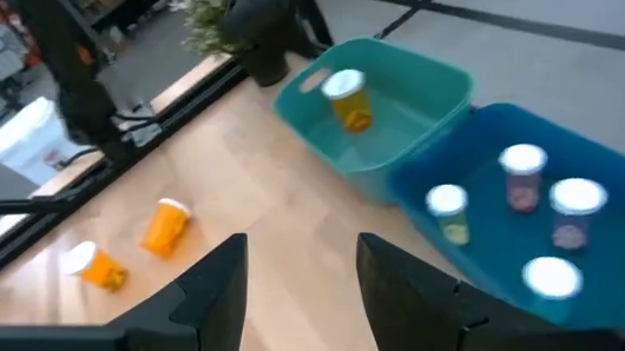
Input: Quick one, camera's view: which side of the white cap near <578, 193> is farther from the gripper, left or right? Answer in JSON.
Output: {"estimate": "right"}
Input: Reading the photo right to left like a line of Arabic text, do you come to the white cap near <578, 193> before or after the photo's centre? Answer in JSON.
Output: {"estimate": "before"}
